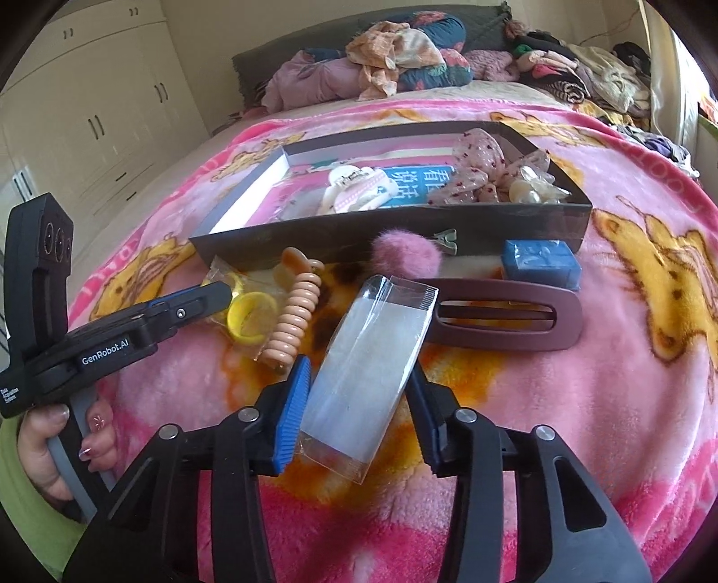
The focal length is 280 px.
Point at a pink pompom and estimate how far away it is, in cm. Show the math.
Position in the image: (402, 254)
Endpoints: (372, 250), (441, 259)
Size in the image = √((441 - 372)² + (259 - 250)²) = 70 px
Actual size ≈ 3.8 cm
Distance = focal length × actual size / size in the image = 280 × 3.8 / 70 = 15.2 cm
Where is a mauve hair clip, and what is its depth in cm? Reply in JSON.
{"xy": [547, 314], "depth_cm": 11.2}
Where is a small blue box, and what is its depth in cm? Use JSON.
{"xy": [537, 262], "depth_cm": 12.1}
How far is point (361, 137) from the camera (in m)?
0.32
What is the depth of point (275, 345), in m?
0.14
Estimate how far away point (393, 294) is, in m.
0.12
